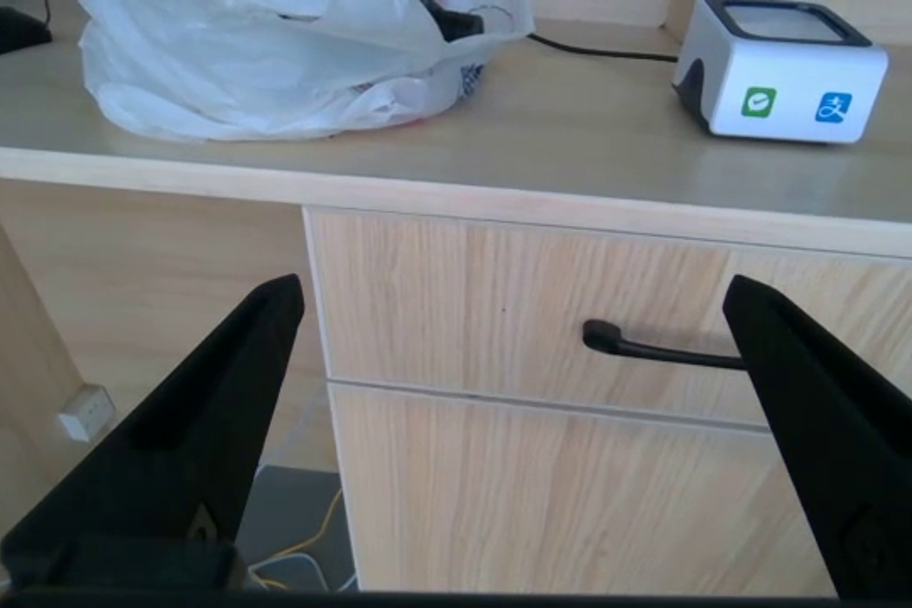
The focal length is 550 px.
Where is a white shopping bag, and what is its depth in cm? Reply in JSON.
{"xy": [257, 76], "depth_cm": 28.1}
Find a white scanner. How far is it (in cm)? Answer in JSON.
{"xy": [782, 76], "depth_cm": 32.0}
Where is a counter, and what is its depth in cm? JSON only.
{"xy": [495, 169], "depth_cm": 29.1}
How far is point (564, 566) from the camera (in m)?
0.498
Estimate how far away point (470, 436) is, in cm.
40.6
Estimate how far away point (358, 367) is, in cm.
37.9
